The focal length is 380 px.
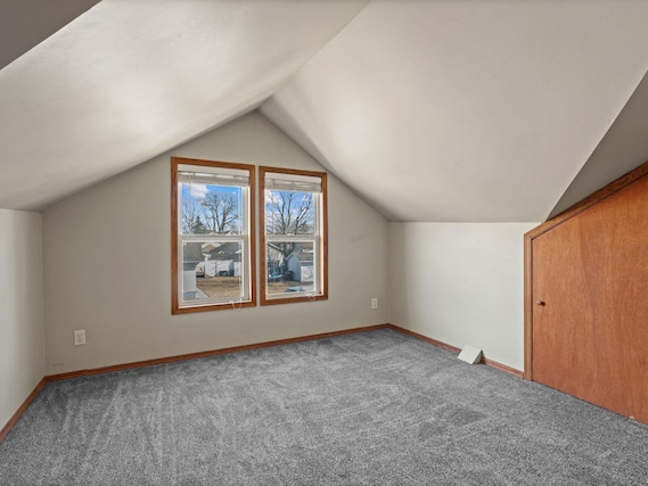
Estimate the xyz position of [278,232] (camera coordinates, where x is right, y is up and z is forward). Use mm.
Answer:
(-502, 114, 4184)

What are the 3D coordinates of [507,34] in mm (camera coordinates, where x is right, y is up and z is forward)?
(849, 965, 1745)

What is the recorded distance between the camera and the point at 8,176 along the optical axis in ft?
5.60

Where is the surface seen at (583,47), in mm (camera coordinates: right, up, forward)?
(1124, 848, 1630)

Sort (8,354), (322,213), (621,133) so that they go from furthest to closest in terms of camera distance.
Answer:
(322,213), (8,354), (621,133)

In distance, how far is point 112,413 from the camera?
2541 millimetres

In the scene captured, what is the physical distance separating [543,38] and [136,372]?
3664mm

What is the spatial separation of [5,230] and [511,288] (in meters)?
3.74

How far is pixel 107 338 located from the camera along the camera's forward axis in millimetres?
3302

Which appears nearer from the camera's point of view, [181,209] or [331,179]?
[181,209]

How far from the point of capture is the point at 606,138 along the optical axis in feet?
6.53

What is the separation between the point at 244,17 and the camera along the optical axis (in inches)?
58.3

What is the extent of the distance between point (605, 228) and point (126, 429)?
3.38m

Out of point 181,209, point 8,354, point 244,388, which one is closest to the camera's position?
point 8,354

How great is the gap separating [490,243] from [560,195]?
962mm

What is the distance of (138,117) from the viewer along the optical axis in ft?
6.23

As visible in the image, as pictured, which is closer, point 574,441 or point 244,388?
point 574,441

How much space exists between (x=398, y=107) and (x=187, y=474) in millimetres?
2511

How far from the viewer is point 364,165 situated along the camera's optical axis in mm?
3634

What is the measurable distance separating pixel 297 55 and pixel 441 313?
2886 mm

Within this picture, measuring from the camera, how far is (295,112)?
3471 mm

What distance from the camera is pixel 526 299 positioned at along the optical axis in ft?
10.2

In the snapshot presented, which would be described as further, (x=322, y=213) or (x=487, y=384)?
(x=322, y=213)
